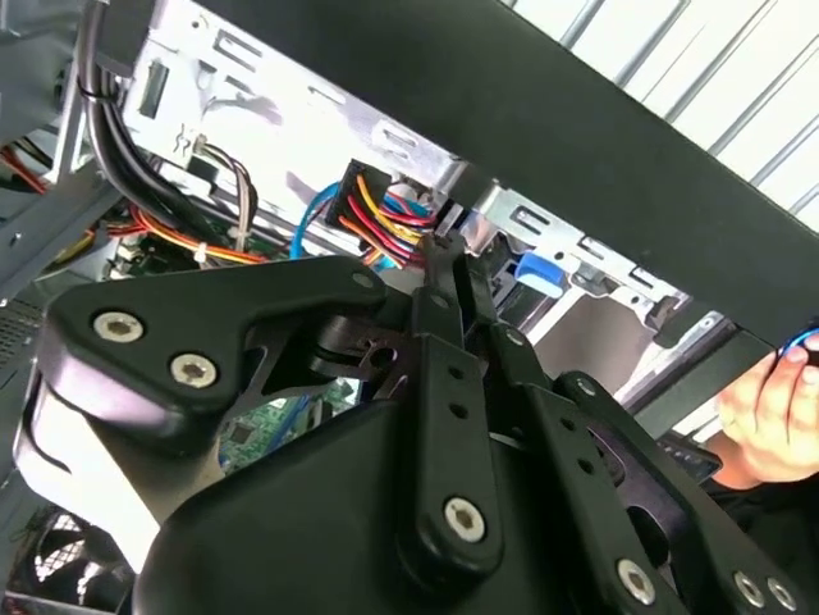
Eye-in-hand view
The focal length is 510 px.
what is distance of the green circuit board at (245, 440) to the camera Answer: 0.440 meters
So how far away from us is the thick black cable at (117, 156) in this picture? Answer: 0.181 meters
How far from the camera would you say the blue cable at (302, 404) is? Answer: 0.401 meters
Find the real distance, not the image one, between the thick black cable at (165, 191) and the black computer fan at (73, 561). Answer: 0.292 meters
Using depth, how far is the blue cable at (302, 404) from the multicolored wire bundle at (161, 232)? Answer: 0.207 meters
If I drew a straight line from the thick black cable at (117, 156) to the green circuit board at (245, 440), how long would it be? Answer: 0.313 meters
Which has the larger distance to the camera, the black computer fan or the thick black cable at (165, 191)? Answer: the black computer fan
